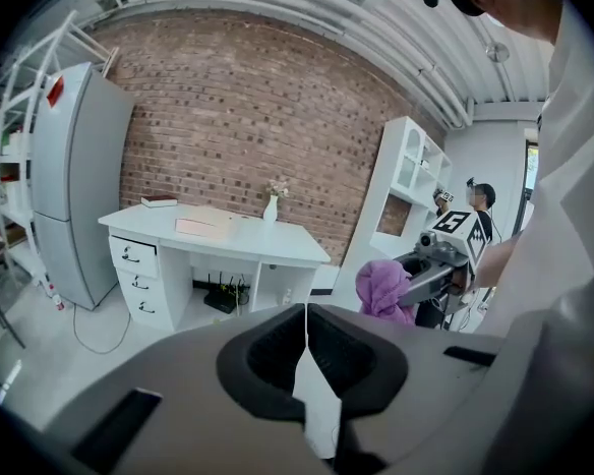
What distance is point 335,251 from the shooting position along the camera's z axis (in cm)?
162.7

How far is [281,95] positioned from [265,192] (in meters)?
0.817

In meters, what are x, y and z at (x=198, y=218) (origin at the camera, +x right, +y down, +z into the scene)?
(-0.491, -0.092, 0.702)

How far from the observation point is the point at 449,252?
0.164 meters

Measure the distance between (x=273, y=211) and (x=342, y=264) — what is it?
1030mm

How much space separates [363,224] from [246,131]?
4.262 ft

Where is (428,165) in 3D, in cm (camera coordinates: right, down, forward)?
(133.2, -72.7, 115.6)

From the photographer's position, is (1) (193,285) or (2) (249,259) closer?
(2) (249,259)

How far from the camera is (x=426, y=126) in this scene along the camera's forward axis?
1340mm

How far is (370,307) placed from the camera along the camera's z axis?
0.597 ft

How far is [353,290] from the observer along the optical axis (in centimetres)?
146.6

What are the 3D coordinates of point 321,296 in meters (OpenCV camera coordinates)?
(0.293, 0.713, 1.777)

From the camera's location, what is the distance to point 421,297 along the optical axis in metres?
0.159

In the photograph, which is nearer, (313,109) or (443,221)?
(443,221)

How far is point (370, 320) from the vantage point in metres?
0.073

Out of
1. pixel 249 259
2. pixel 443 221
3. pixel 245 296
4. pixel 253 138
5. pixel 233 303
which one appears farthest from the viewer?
pixel 245 296

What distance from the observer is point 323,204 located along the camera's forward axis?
4.567ft

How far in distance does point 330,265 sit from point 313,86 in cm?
176.4

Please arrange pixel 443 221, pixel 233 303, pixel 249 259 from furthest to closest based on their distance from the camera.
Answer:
pixel 233 303
pixel 249 259
pixel 443 221

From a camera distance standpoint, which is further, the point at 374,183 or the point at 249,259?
the point at 374,183

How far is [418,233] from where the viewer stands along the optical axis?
1488 millimetres

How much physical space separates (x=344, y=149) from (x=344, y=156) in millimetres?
66

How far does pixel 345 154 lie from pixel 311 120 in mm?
426
